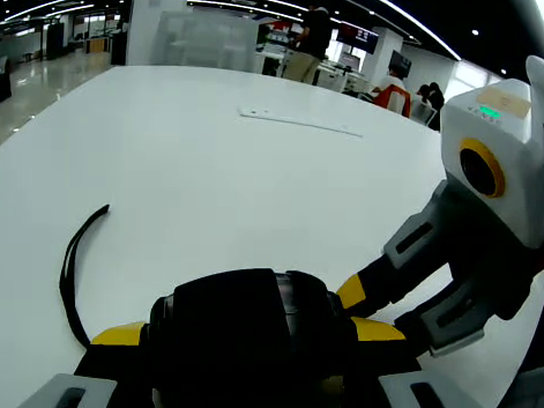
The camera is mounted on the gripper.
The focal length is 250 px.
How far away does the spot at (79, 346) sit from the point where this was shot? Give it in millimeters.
That's 97 mm.
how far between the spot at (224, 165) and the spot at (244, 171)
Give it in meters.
0.025 m
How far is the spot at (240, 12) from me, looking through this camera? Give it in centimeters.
Roughly 510.4 cm.
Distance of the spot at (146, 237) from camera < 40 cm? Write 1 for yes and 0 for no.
1
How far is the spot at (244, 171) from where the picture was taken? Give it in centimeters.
About 29.2 cm.
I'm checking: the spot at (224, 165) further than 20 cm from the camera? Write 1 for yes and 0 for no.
1
